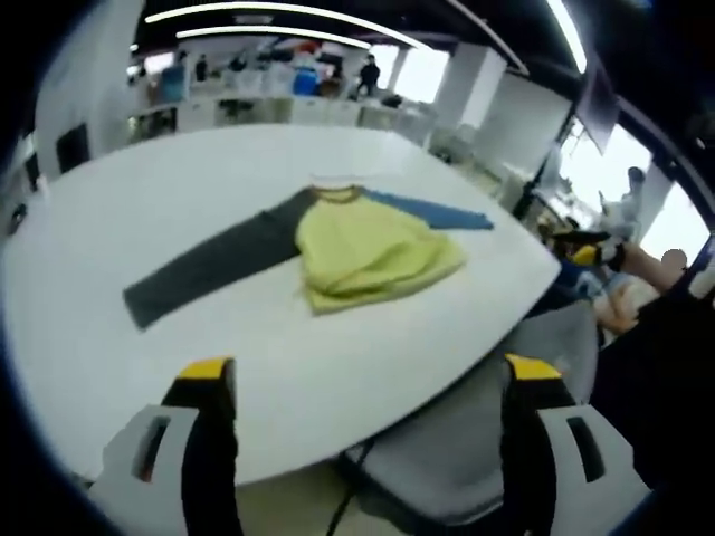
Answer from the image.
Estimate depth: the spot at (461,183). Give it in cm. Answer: About 93.2 cm from the camera.
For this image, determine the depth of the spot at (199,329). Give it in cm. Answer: Its depth is about 24.6 cm.
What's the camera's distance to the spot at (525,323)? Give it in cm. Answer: I'd say 41.5 cm.
